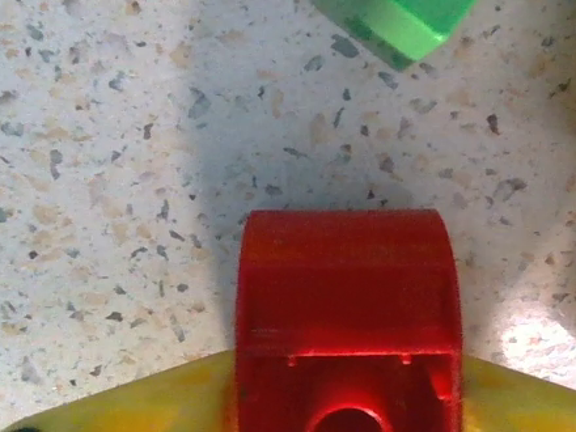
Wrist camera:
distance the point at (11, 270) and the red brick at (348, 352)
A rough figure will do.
6 cm.

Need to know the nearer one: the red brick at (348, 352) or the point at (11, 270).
The red brick at (348, 352).

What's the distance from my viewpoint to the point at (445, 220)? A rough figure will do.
9 cm.

